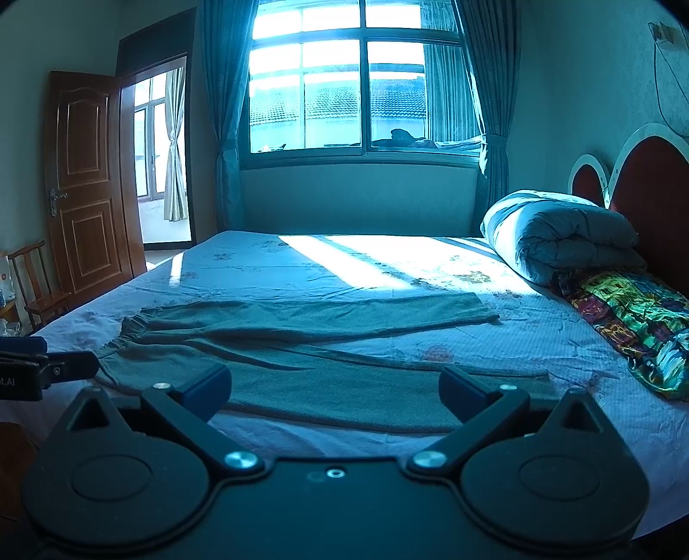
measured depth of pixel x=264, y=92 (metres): 1.9
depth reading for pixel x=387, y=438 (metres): 0.4
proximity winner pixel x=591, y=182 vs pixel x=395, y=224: pixel x=591, y=182
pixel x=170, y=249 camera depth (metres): 3.7
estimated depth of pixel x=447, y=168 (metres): 1.9
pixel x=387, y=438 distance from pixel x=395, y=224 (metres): 1.7
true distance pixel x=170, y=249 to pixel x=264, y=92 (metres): 2.5
